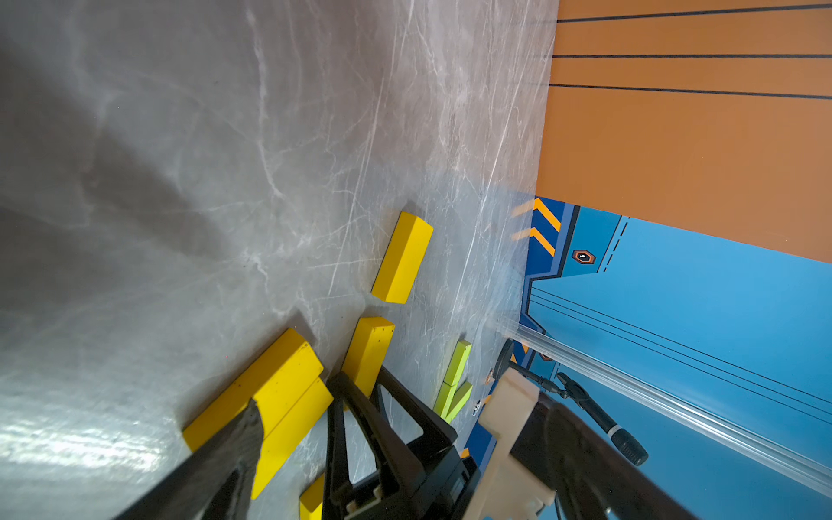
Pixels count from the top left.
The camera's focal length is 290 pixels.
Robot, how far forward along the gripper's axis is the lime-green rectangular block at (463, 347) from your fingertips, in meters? About 0.259 meters, forward only.
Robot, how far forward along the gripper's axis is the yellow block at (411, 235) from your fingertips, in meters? About 0.126 meters, forward only.
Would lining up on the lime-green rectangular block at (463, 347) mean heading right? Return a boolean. True
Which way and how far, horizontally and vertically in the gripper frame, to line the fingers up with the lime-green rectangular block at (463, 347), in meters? It's 0.083 meters to the right and 0.215 meters down in the gripper's frame.
